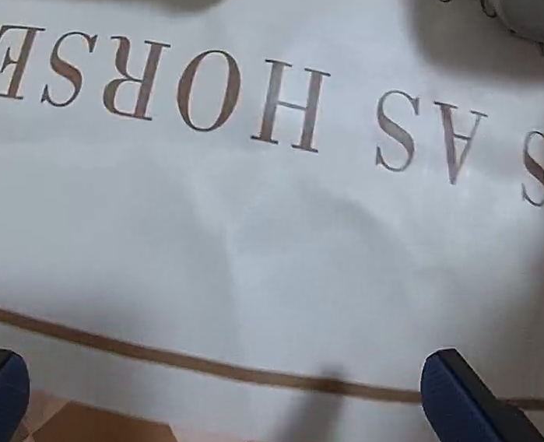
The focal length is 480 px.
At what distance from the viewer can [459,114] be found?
0.15 metres

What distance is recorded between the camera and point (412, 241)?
0.492ft

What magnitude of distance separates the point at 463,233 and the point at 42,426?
0.15 meters

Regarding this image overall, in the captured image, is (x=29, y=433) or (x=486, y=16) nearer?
(x=29, y=433)

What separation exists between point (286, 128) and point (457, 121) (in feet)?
0.20

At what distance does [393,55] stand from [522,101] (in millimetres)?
54

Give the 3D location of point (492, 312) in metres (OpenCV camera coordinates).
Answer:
(0.077, 0.031, 0.151)

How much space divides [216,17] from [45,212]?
0.281ft

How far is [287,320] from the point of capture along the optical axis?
145mm

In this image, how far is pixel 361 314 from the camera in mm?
147

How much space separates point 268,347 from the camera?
14.3 cm

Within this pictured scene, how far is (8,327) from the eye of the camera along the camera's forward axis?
0.444 ft

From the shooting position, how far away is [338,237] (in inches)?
5.82

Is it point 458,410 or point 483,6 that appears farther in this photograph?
point 483,6

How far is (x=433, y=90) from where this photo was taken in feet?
0.51

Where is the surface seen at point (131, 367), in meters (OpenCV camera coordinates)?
(-0.043, 0.046, 0.139)

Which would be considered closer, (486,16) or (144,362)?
(144,362)

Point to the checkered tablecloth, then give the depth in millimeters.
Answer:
[142,184], 143 millimeters
